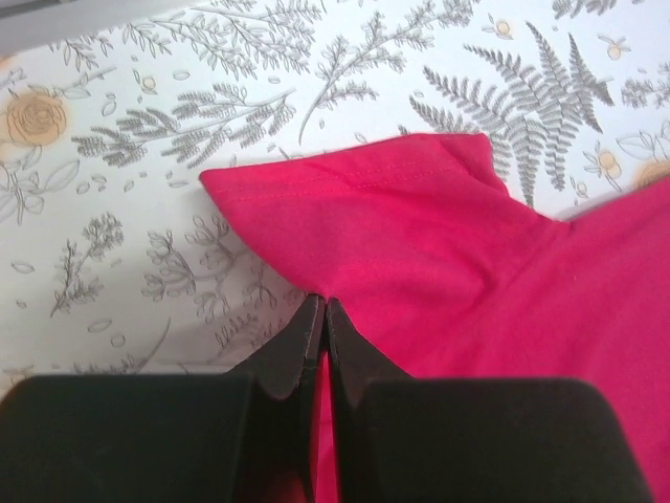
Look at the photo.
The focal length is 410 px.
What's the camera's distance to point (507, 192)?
The distance from the camera to point (507, 192) is 228 mm.
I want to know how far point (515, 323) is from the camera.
The photo places point (515, 323) at a depth of 221 mm.
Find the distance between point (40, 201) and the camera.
The depth of point (40, 201) is 197 mm.
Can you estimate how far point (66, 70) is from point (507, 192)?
Measured point to point, point (507, 192) and point (66, 70) are 238 mm apart.
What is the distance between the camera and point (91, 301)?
In this image, the depth of point (91, 301) is roughly 199 mm.
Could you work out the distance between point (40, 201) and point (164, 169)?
Measured point to point, point (40, 201) and point (164, 169) are 61 mm apart.
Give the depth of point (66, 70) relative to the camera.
The range from the camera to point (66, 70) is 201 mm.
